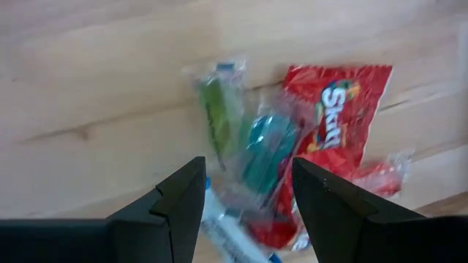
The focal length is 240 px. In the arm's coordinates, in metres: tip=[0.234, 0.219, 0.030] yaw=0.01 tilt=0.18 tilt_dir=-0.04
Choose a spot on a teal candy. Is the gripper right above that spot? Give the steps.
Teal candy: pixel (272, 136)
Spot straight below the gripper: (244, 148)
Error right in the picture ≈ 0.015 m
Error up in the picture ≈ 0.007 m
Picture right, in the arm's axes = (cos(yaw), sin(yaw)) = (cos(0.01), sin(0.01)) = (1.000, 0.010)
Picture up, in the arm's axes = (-sin(yaw), cos(yaw)) = (-0.010, 1.000)
Move = error right * picture right + error up * picture up = 0.015 * (1.000, 0.010) + 0.007 * (-0.010, 1.000) = (0.015, 0.007) m
Target = tip + move = (0.234, 0.219) + (0.015, 0.007) = (0.249, 0.226) m
Distance to move = sqrt(0.015^2 + 0.007^2) = 0.017 m
Lined up (within 0.02 m)? 0.017 < 0.02, so yes
